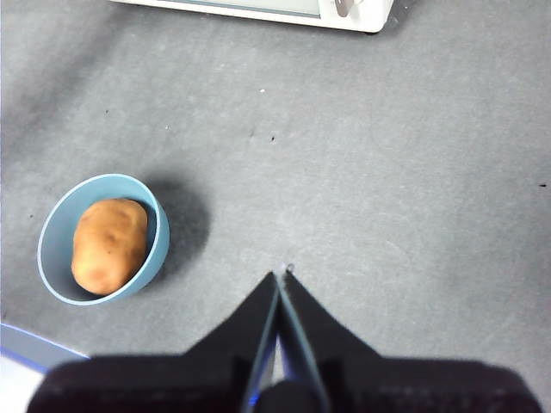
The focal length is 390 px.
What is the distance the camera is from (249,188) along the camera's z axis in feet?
1.280

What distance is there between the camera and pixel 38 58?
1.732 ft

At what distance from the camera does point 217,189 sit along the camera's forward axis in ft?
1.305

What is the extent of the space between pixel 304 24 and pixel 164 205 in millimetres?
259

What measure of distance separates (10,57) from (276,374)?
0.560 m

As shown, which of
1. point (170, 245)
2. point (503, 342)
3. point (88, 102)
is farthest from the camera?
point (88, 102)

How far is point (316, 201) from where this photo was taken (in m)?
0.370

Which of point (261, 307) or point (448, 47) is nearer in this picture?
point (261, 307)

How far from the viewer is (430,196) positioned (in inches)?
13.68

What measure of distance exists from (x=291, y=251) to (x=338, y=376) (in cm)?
29.7

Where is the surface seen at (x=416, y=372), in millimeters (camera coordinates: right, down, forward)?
(19, 24, 56)

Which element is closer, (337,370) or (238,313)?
(337,370)

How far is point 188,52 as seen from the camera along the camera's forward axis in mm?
473

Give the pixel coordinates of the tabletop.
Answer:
(414, 172)

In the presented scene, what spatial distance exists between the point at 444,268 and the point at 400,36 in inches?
9.81

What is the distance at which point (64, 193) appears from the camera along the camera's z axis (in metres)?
0.439

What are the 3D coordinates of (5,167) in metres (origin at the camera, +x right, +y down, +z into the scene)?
(-0.335, -0.046, 0.472)

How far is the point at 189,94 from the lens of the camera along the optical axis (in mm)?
449
